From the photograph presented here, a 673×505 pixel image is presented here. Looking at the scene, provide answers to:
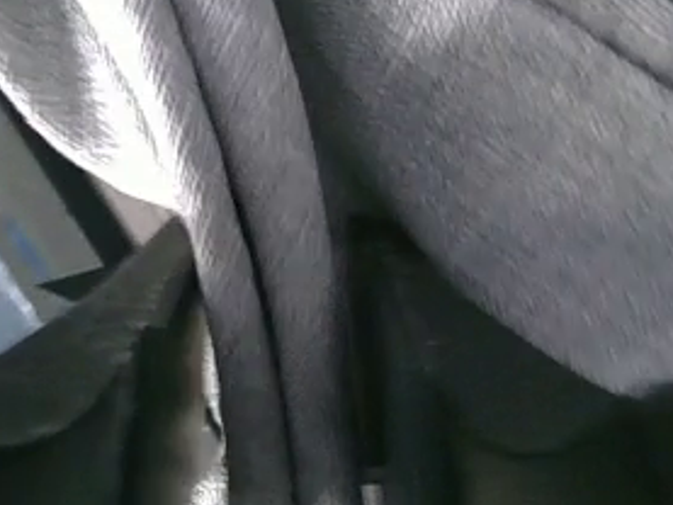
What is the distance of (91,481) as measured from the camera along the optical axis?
0.205ft

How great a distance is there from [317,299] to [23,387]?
5.4 centimetres

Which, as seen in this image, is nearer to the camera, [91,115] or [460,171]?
[460,171]

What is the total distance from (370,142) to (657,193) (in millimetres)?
40

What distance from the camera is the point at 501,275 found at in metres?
0.136

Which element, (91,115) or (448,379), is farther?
(91,115)

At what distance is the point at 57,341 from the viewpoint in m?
0.093

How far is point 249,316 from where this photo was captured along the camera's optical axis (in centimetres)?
12.6

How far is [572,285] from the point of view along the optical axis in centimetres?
13.0

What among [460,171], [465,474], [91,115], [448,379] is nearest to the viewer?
[465,474]

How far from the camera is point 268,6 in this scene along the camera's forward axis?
116 mm

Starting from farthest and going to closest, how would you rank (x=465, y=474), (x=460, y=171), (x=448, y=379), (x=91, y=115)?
(x=91, y=115), (x=460, y=171), (x=448, y=379), (x=465, y=474)

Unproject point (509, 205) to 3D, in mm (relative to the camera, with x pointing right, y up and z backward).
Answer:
(23, 6, -127)

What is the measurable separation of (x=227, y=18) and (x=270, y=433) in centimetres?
5.5

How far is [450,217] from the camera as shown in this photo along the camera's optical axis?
13.3 centimetres

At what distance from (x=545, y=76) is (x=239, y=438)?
6.1 centimetres

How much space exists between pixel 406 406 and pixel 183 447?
30mm

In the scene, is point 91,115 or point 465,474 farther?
point 91,115

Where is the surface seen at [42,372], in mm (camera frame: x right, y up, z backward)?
(-26, -10, -84)

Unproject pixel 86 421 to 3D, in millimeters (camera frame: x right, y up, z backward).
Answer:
(-18, -12, -68)

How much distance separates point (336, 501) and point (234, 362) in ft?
0.091

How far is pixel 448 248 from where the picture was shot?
0.138 metres

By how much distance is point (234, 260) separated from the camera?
0.123 m
